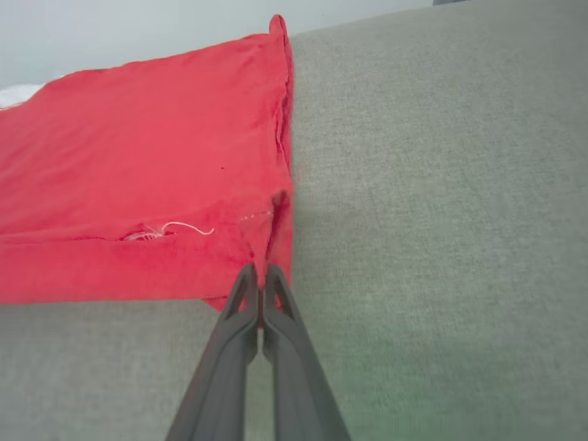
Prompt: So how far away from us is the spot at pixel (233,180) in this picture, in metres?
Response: 0.190 m.

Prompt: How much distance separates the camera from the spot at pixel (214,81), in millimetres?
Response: 245 mm.

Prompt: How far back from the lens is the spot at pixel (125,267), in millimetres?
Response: 170 mm.

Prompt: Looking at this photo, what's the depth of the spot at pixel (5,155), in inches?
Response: 9.3 in.

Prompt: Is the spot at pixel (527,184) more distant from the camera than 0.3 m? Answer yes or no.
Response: No.

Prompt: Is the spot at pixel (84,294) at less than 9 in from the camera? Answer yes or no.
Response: Yes.

